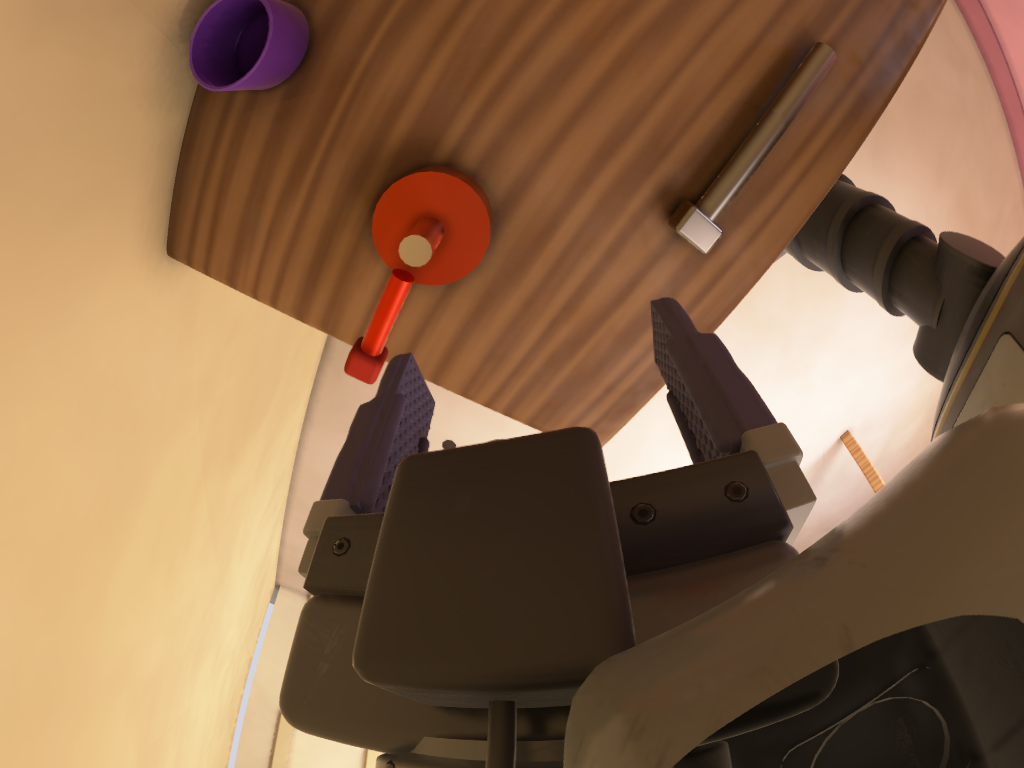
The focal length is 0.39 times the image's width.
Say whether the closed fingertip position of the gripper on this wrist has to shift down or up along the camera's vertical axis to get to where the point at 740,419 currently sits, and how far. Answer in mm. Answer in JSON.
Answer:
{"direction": "down", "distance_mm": 20}

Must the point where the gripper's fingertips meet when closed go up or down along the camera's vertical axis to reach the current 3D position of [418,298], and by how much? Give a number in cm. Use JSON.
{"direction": "up", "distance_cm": 4.5}

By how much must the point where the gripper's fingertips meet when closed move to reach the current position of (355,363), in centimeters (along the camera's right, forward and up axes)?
(-9.2, 4.3, -0.1)

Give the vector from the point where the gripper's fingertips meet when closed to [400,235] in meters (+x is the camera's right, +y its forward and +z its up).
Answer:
(-0.070, 0.046, 0.070)

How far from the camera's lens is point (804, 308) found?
107.5 centimetres

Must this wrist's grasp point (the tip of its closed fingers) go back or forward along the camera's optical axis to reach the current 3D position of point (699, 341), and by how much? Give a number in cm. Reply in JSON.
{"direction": "back", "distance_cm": 4.5}

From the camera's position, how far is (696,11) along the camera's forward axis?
0.136 meters

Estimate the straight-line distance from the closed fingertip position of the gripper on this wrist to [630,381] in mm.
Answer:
159

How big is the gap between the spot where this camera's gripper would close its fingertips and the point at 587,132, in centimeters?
13.6

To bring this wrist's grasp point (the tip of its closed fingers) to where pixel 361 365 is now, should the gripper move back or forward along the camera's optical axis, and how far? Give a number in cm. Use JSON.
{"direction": "forward", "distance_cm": 4.4}

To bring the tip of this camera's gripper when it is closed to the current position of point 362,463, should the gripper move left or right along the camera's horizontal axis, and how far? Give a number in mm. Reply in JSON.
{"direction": "left", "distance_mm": 53}

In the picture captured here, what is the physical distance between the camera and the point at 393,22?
0.147 metres

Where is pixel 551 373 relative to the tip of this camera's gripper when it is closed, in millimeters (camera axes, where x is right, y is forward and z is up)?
(20, 133, -4)

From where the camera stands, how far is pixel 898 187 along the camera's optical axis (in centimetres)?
76.4

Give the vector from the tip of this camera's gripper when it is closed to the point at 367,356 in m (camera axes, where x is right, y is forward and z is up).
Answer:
(-0.085, 0.044, 0.003)

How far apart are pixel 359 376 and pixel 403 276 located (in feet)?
0.203

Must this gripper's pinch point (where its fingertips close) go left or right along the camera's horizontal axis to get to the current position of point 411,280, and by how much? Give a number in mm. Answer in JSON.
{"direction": "left", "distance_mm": 57}

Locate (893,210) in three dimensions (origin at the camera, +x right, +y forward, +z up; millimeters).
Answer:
(503, 318, 229)
